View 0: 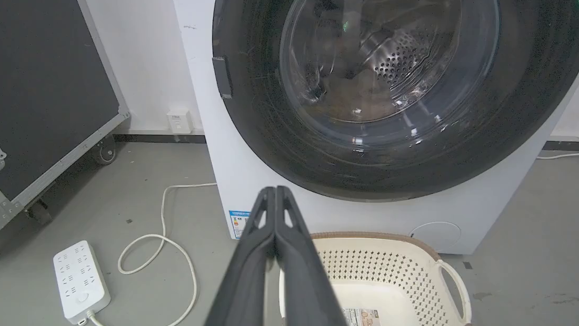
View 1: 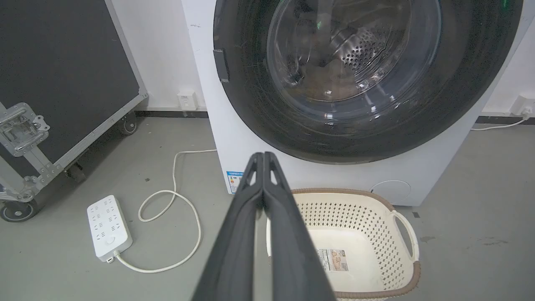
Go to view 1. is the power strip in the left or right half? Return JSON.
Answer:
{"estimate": "left"}
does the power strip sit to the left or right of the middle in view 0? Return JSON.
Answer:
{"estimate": "left"}
